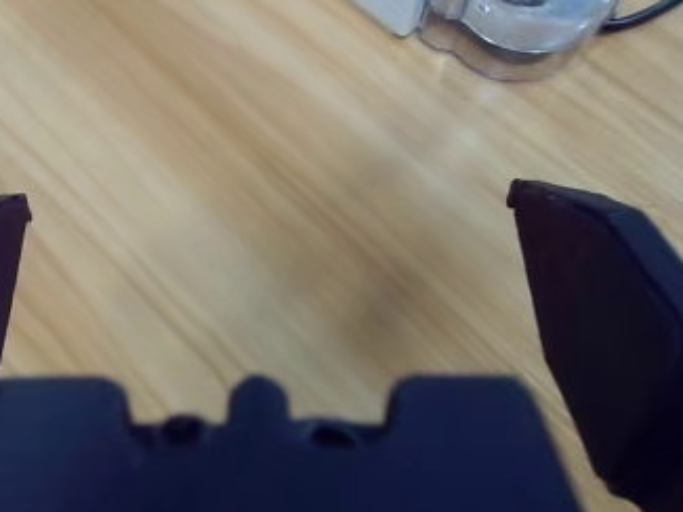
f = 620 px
From this vantage point, how far off is the surface at (520, 105) in centimeters?
Answer: 31.1 cm, roughly.
how far away is the surface at (282, 294) from the camera in this shot
Answer in centimeters.
Answer: The surface at (282, 294) sits about 28.0 cm away.
Estimate the distance between the camera and the surface at (652, 1). Answer in centimeters.
Answer: That's 32.8 cm.
What distance separates the surface at (228, 43) from the surface at (450, 95) in centimeters?
Answer: Close to 11.6 cm.
camera to the surface at (228, 43) distance pls
Answer in centimeters.
Answer: Estimated at 31.5 cm.
Depth of the surface at (450, 95) from the viewer in centimeters?
Answer: 31.1 cm.
If you stretched a string from the surface at (282, 294) straight to the surface at (419, 80), how long would it be in centimeters?
Answer: 12.7 cm
